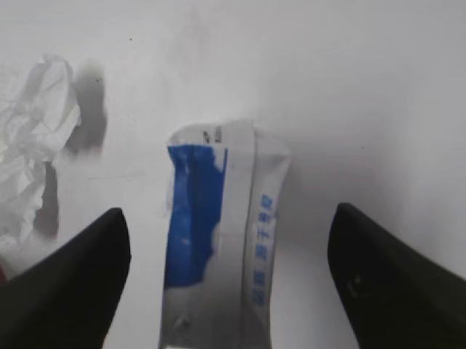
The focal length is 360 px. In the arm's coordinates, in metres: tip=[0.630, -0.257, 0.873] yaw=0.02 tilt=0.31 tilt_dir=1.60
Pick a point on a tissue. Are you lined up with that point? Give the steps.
Tissue: at (38, 123)
Where the gripper would land: (231, 236)
Offset right in the image ≈ -0.088 m
Offset up in the image ≈ 0.038 m
Image right, in the arm's axes = (cos(yaw), sin(yaw)) = (cos(0.02), sin(0.02)) = (1.000, 0.020)
Image up, in the arm's axes = (-sin(yaw), cos(yaw)) = (-0.020, 1.000)
Move = offset right * image right + offset up * image up = -0.088 * (1.000, 0.020) + 0.038 * (-0.020, 1.000) = (-0.089, 0.036) m
Target = tip + move = (0.630, -0.257) + (-0.089, 0.036) = (0.541, -0.221) m
Length of the move = sqrt((-0.089)^2 + 0.036^2) = 0.096 m
Lined up (within 0.02 m)? 0.096 >= 0.02, so no
